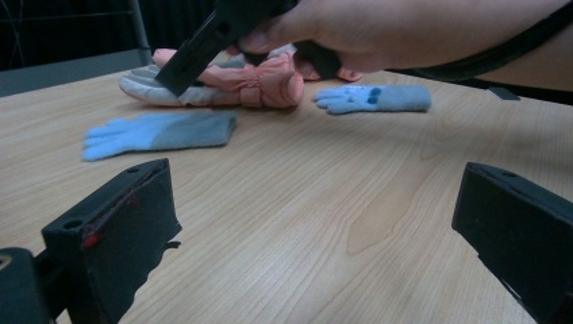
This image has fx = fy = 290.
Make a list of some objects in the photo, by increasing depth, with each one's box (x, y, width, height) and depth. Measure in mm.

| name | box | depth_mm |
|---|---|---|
| light blue glove | [82, 111, 154, 50] | 275 |
| pink and gray glove | [119, 53, 185, 55] | 314 |
| light blue glove | [314, 85, 117, 30] | 349 |

